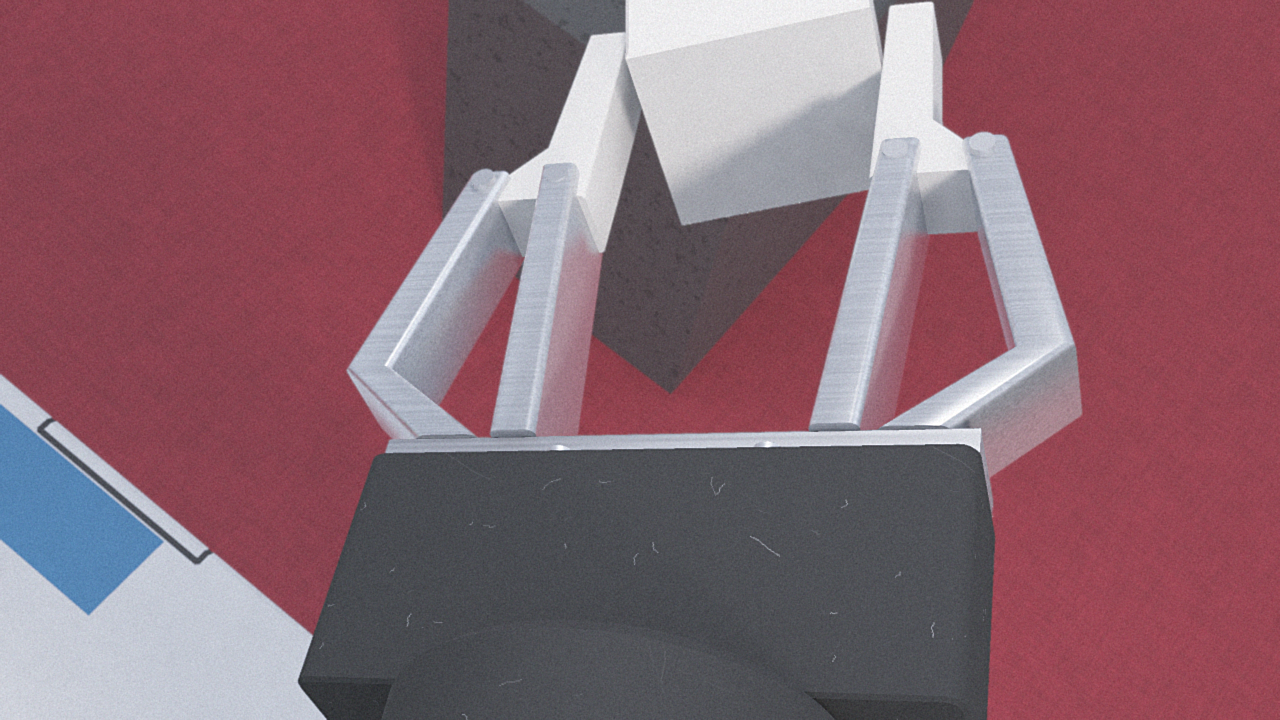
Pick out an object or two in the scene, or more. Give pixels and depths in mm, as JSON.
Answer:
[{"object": "cube", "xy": [756, 99], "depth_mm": 308}]

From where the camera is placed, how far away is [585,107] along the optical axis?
0.318m

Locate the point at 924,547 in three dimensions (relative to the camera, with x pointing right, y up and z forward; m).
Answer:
(0.040, -0.026, 0.226)

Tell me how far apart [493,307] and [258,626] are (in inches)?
12.41

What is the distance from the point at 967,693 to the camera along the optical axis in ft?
0.696

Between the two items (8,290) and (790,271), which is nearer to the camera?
(8,290)

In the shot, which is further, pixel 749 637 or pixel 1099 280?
pixel 1099 280

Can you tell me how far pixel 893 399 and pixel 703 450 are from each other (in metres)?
0.040

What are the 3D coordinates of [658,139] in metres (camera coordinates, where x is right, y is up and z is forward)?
(0.004, 0.043, 0.316)

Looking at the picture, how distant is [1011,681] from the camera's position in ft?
4.695

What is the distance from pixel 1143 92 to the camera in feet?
5.748

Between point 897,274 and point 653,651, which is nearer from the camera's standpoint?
point 653,651

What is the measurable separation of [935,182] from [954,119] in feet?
4.805

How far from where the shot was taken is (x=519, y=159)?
4.529ft

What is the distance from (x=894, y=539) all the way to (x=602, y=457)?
0.049 metres

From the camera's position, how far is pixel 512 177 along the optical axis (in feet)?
1.017

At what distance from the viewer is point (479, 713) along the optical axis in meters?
0.202

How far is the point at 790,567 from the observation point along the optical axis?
0.229m
